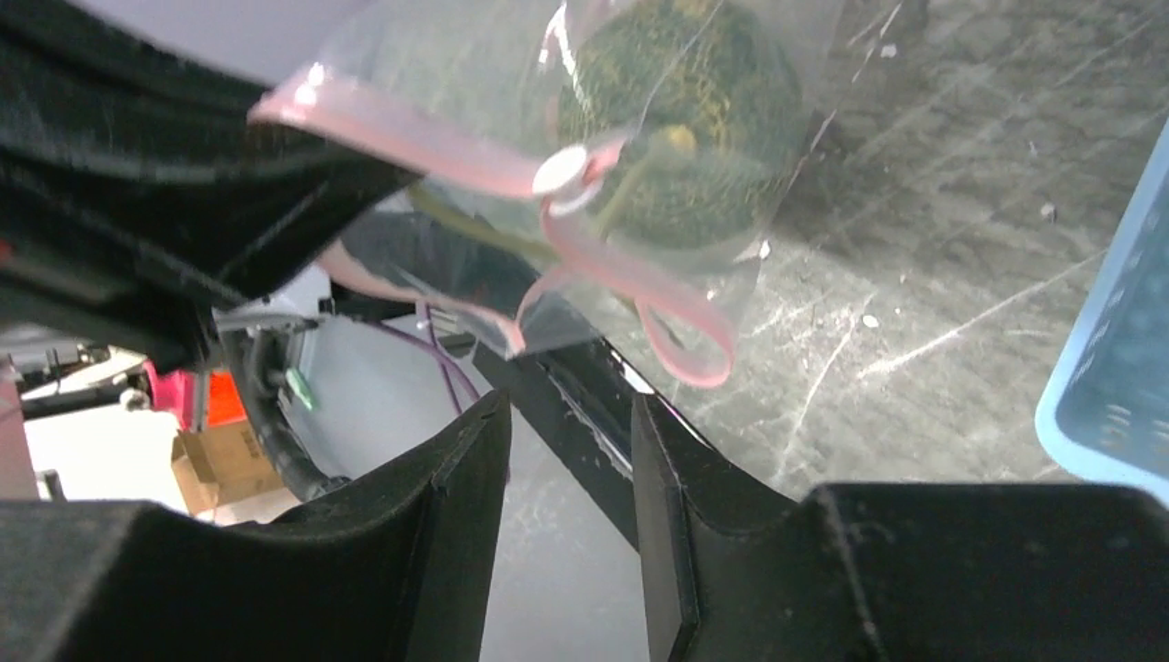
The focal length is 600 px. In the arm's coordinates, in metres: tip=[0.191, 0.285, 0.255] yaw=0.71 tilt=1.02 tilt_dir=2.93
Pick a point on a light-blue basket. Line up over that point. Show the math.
Light-blue basket: pixel (1102, 414)
Going straight down, the gripper lands at: (902, 322)
Offset right in the picture ≈ 0.088 m
Offset up in the picture ≈ -0.026 m
Picture right, in the arm's axes = (cos(yaw), sin(yaw)) = (cos(0.71), sin(0.71)) = (0.758, 0.652)
Picture up, in the arm's axes = (-sin(yaw), cos(yaw)) = (-0.652, 0.758)
Move = offset right * picture right + offset up * picture up = 0.088 * (0.758, 0.652) + (-0.026) * (-0.652, 0.758) = (0.084, 0.038) m
New position = tip + move = (0.191, 0.285) + (0.084, 0.038) = (0.275, 0.323) m
Distance to move = sqrt(0.084^2 + 0.038^2) = 0.092 m
Lined up already (within 0.02 m)? 0.092 >= 0.02, so no
